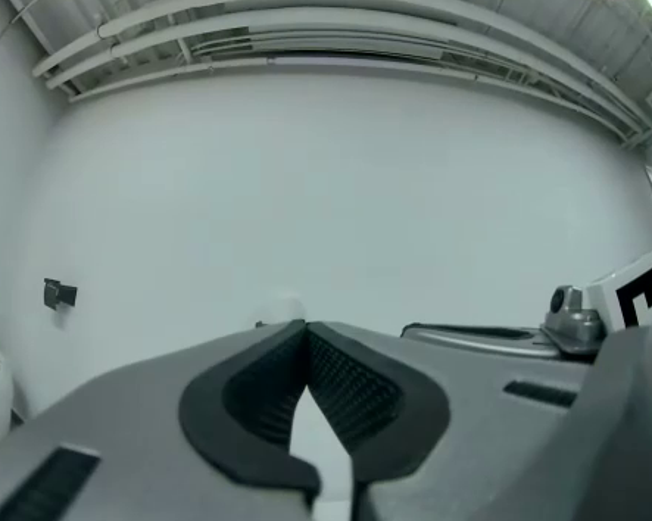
Please determine how far apart the spot at [186, 178] and the spot at [261, 22] are.
(1) 96.9 centimetres
(2) 52.7 centimetres
=> 1
The spot at [261, 22] — depth?
(1) 16.6 centimetres
(2) 35.1 centimetres
(3) 74.1 centimetres
=> 3
Which would the camera see as farther away: the spot at [167, 323] or the spot at [300, 114]?
(1) the spot at [300, 114]
(2) the spot at [167, 323]
=> 1
Roughly how far is the spot at [167, 323] from the spot at [184, 90] in the actual scene?
(1) 146.7 centimetres
(2) 297.0 centimetres
=> 1
